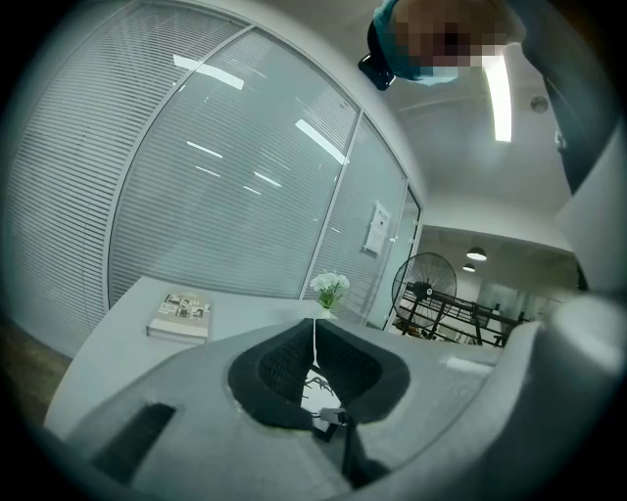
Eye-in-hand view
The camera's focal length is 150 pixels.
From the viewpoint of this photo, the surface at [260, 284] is 31 inches away.
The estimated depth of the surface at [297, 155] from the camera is 30 inches.
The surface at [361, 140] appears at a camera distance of 41 inches.
